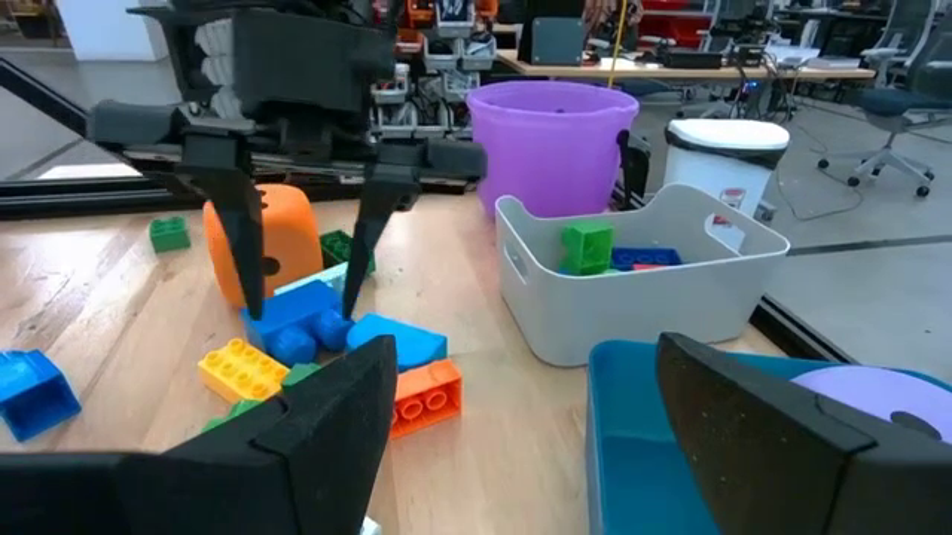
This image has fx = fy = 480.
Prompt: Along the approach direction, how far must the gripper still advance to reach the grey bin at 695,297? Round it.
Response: 20 centimetres

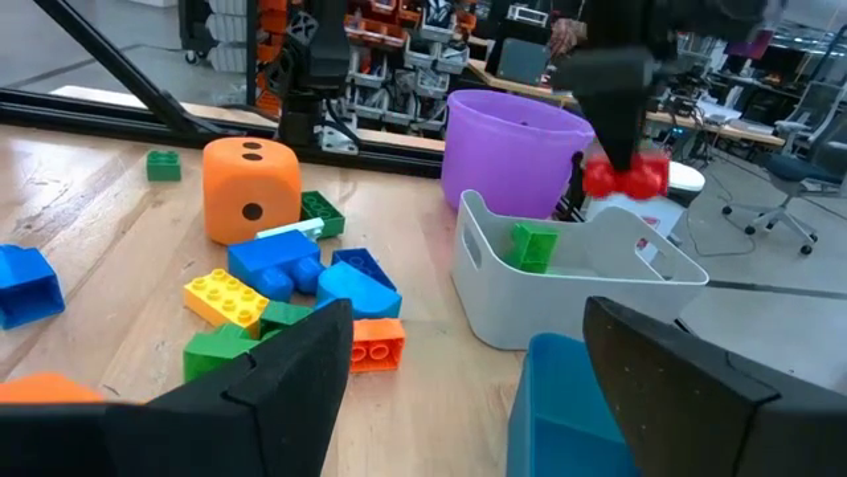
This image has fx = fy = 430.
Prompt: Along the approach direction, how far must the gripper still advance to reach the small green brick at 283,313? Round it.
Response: 16 centimetres

